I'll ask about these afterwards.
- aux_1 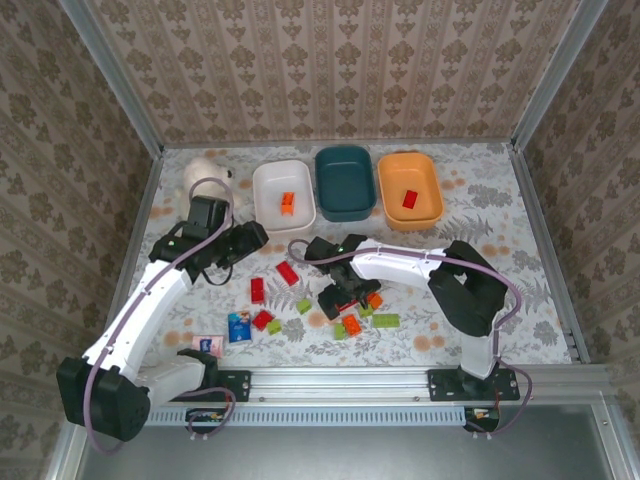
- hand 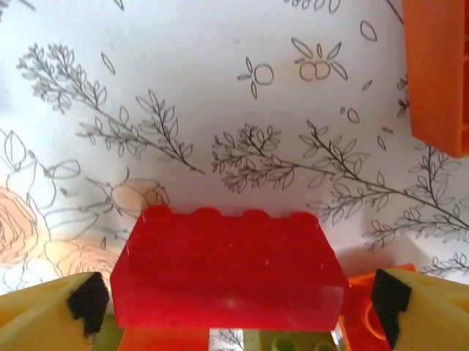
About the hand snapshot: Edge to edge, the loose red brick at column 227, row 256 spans three centimetres.
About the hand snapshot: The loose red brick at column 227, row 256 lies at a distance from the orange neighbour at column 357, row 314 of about six centimetres.
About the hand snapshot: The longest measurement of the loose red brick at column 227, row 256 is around six centimetres.
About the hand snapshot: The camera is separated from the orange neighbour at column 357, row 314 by ten centimetres.
